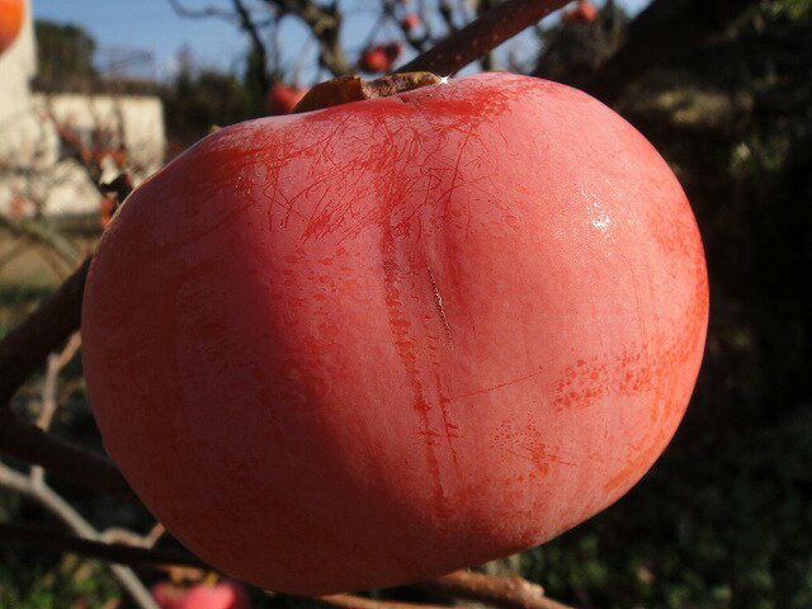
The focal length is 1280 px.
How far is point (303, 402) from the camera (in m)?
0.162
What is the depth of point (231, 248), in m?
0.164
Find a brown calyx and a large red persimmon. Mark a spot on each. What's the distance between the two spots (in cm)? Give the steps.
Brown calyx: pixel (362, 89), depth ≈ 18.9 cm
Large red persimmon: pixel (397, 333), depth ≈ 16.3 cm
Offset across the image ≈ 3.6 cm
Depth offset = 18.9 − 16.3 = 2.6 cm
Distance = √(offset across the image² + depth offset²) = √(3.6² + 2.6²) = 4.4 cm
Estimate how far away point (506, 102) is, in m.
0.177
